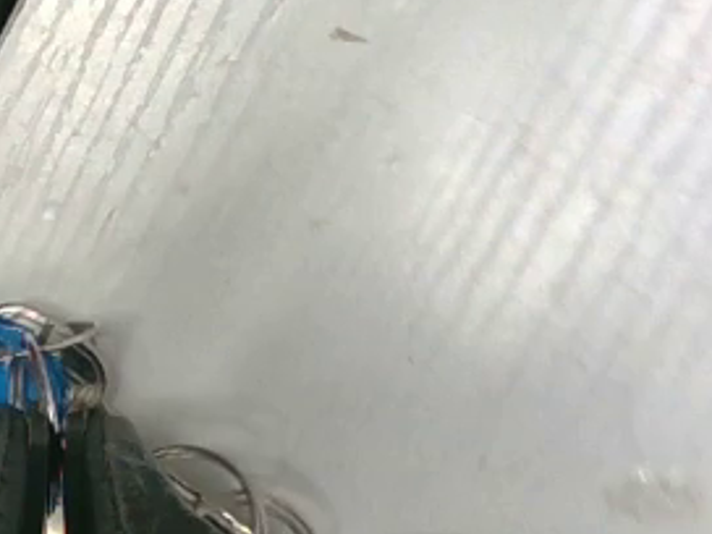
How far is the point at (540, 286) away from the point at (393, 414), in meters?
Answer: Around 0.026m.
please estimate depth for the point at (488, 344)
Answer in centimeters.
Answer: That's 16.1cm.
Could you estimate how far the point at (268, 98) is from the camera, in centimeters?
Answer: Its depth is about 15.6cm.
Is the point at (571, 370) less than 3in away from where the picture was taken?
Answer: No.
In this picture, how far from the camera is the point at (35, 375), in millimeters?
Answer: 156mm or so.
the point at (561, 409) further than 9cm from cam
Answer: Yes.
